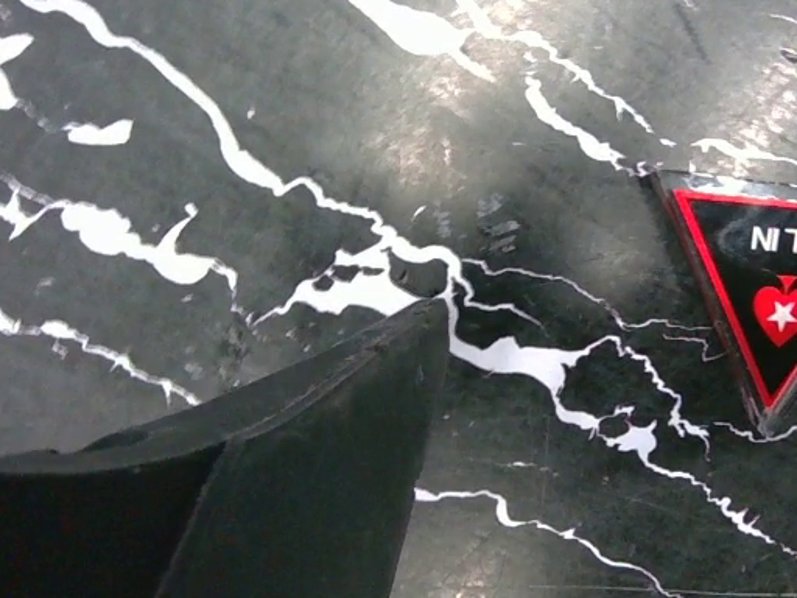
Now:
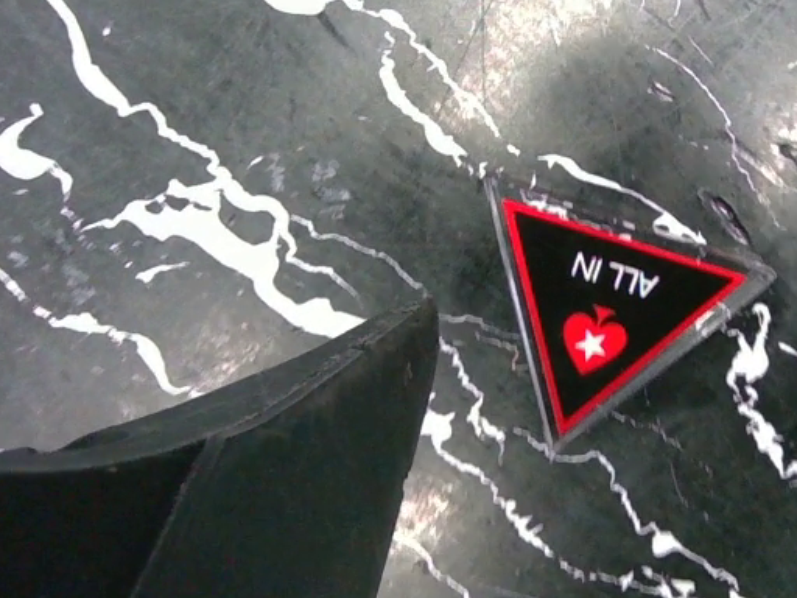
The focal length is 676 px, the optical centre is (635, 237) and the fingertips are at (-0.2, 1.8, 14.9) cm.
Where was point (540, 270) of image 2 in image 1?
[722, 253]
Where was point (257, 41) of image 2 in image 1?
[401, 90]
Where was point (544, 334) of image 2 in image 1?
[737, 316]
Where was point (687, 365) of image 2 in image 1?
out of view
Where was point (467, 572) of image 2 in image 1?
[696, 582]
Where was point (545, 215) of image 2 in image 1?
[716, 197]
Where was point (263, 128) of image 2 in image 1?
[421, 176]
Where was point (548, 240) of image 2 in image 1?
[724, 221]
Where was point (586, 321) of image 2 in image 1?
[773, 293]
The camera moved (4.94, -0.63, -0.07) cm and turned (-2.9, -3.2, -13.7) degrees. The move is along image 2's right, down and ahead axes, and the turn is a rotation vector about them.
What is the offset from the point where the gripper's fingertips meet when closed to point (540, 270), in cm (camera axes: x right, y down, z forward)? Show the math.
Same point in image 1: (722, 253)
Lens distortion: small
With the camera's turn undone = (722, 253) rotated by (2.9, 3.2, 13.7) degrees = (758, 244)
Parallax in x = 758 - 540 = 218 px
Pixels from centre = 758 - 635 = 123 px
Depth = (focal length · move right - pixels from centre · move ahead) / parallax = (676 · 4.94 - 123 · (-0.07)) / 218 = (3339.44 - (-8.61)) / 218 = 3348.05 / 218 = 15.4 cm
Right of the camera = (x - centre x) · depth / focal length = (540 - 635) · 15.4 / 676 = -2.2 cm
Down from the camera = (y - centre y) · depth / focal length = (270 - 237) · 15.4 / 676 = 0.8 cm
Offset = (right, down, depth) - fingertips = (-2.2, 0.8, 15.4) - (-0.2, 1.8, 14.9) = (-2.0, -1.0, 0.5) cm
If I closed now, would that point be between the fingertips? maybe
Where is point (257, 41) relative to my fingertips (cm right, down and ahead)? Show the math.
Same point in image 1: (401, 90)
Lens distortion: small
With the camera's turn undone = (401, 90) rotated by (2.9, 3.2, 13.7) degrees = (484, 10)
Parallax in x = 484 - 257 = 227 px
Pixels from centre = 484 - 635 = -151 px
Depth = (focal length · move right - pixels from centre · move ahead) / parallax = (676 · 4.94 - (-151) · (-0.07)) / 227 = (3339.44 - 10.57) / 227 = 3328.87 / 227 = 14.7 cm
Right of the camera = (x - centre x) · depth / focal length = (257 - 635) · 14.7 / 676 = -8.2 cm
Down from the camera = (y - centre y) · depth / focal length = (41 - 237) · 14.7 / 676 = -4.3 cm
Offset = (right, down, depth) - fingertips = (-8.2, -4.3, 14.7) - (-0.2, 1.8, 14.9) = (-8.0, -6.1, -0.2) cm
If I closed now, would that point be between the fingertips? no
